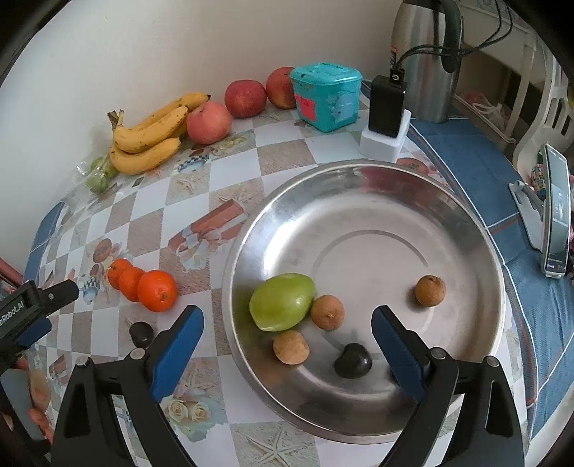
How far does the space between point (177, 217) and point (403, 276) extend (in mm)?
251

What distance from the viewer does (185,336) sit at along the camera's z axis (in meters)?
0.09

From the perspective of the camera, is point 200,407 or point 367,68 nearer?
point 200,407

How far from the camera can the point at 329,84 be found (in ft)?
0.68

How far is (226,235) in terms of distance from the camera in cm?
21.7

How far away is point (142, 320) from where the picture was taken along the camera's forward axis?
18.8cm

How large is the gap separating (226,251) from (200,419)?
16.1 centimetres

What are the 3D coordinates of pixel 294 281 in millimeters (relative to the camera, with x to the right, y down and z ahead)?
(6, 24, 155)

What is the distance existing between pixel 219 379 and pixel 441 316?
194mm

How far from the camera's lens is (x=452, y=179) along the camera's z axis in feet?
0.68

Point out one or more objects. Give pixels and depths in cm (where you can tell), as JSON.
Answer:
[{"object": "green fruit", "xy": [282, 306], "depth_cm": 14.4}, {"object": "steel plate", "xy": [466, 323], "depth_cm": 13.2}, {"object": "steel flask", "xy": [425, 58]}, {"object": "dark fruit", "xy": [353, 360], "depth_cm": 13.1}, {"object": "teal box", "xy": [327, 95], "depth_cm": 22.2}, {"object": "stand", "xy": [528, 217]}]

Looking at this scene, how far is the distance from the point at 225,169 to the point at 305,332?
0.714 ft

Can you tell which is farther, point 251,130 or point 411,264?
point 251,130

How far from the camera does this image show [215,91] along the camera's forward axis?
1.128 feet

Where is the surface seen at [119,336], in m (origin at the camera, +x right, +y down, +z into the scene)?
(-0.190, 0.102, 0.182)

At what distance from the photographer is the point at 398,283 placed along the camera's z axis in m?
0.17

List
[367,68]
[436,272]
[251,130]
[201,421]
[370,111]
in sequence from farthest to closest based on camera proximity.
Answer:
[367,68] > [251,130] > [370,111] > [436,272] > [201,421]

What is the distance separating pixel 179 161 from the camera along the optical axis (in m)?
0.30
